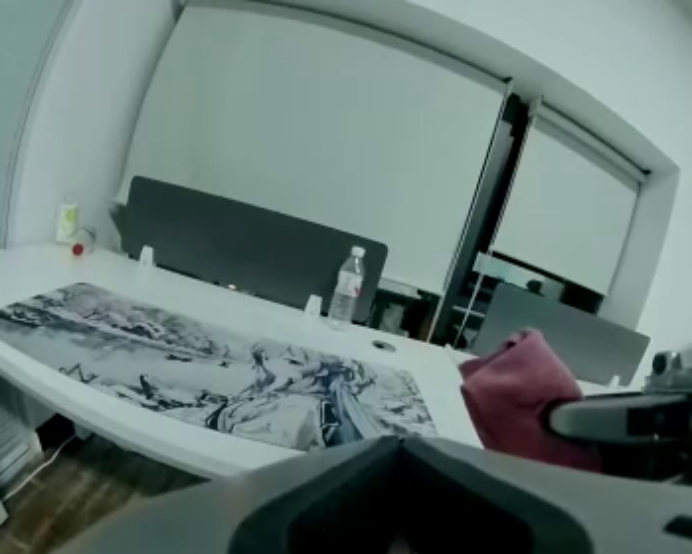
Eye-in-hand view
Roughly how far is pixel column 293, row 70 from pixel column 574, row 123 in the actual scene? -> About 113.9 cm.
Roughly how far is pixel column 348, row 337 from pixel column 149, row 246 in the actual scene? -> About 66.8 cm.
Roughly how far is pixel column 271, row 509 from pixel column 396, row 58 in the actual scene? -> About 122.3 cm.
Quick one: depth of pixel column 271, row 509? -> About 5.9 cm.
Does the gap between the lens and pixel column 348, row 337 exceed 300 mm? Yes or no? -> Yes.
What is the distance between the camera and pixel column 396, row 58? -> About 93.4 cm.
